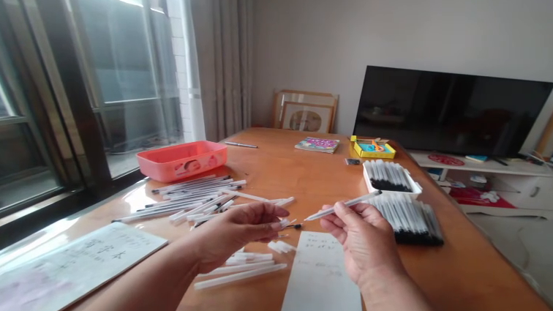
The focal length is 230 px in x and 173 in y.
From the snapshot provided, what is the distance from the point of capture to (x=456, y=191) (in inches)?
74.04

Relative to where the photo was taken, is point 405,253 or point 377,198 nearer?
point 405,253

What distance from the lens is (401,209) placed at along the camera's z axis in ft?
1.514

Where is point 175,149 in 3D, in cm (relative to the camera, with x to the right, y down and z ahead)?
(-29.1, -2.9, 78.8)

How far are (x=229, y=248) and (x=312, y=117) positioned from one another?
5.337 feet

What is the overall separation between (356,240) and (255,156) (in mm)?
635

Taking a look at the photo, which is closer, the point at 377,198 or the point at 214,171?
the point at 377,198

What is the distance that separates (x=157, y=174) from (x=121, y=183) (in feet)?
2.042

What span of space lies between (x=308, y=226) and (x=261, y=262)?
120mm

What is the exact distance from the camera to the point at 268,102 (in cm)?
184.0

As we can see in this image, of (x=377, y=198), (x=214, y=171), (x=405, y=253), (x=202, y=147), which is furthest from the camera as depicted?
(x=202, y=147)

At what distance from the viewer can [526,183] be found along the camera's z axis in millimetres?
1464

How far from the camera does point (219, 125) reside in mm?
1386

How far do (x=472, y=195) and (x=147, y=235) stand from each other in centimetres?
231.7

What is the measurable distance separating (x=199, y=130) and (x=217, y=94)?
286 millimetres

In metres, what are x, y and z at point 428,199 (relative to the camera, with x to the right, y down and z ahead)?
(0.395, 0.153, 0.552)

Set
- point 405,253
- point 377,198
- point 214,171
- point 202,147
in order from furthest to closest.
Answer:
point 202,147 → point 214,171 → point 377,198 → point 405,253

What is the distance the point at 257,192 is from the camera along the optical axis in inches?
24.59

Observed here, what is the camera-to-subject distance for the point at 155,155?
2.464 ft

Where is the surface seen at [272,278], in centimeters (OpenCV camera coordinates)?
(0.0, 23.6, 36.8)

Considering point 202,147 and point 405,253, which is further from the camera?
point 202,147

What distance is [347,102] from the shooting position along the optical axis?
1.639 meters

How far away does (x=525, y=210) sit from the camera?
1.495 m
